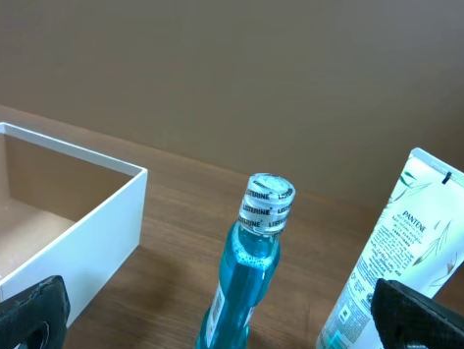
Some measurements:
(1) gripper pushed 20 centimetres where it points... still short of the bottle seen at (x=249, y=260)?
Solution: Nope
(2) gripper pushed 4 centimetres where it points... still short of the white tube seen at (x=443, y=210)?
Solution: Yep
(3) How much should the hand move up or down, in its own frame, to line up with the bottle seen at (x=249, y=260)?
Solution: 5.9 centimetres down
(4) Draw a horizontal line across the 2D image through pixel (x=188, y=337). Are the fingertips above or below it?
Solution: Above
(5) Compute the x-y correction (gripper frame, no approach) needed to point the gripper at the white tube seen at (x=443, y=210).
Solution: 13.2 centimetres right, 2.9 centimetres down
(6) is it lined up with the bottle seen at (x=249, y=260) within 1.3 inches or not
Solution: Nope
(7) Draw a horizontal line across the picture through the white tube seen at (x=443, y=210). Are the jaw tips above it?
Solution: Nope
